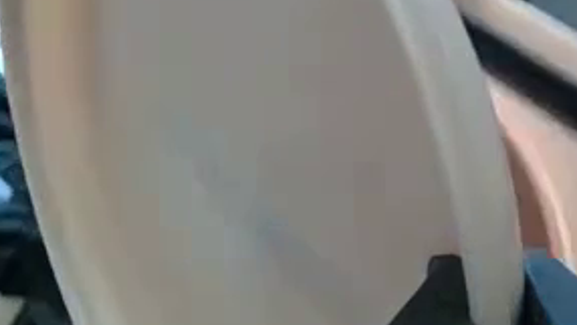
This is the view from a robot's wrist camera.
**Estimate the distance from the camera to the surface at <329, 53>.
a. 0.067 m
b. 0.128 m
c. 0.035 m**
b

**Estimate the distance from the camera to the surface at <53, 321>.
a. 1.115 m
b. 0.642 m**
b

**Estimate the distance from the camera to the surface at <257, 217>.
a. 0.366 m
b. 0.171 m
c. 0.784 m
d. 1.677 m**
b

**Estimate the distance from the camera to the surface at <69, 1>.
a. 0.041 m
b. 0.070 m
c. 0.203 m
d. 0.119 m**
c

**Estimate the distance from the camera to the surface at <251, 217>.
a. 0.069 m
b. 0.110 m
c. 0.173 m
d. 0.044 m**
c

**Estimate the distance from the camera to the surface at <174, 166>.
a. 0.314 m
b. 0.198 m
c. 0.124 m**
b

**Give me the range from the camera to the surface at <65, 33>.
a. 0.031 m
b. 0.210 m
c. 0.059 m
d. 0.111 m**
b

**Distance, the surface at <329, 53> to the surface at <251, 217>?
a. 0.036 m
b. 0.059 m**
b

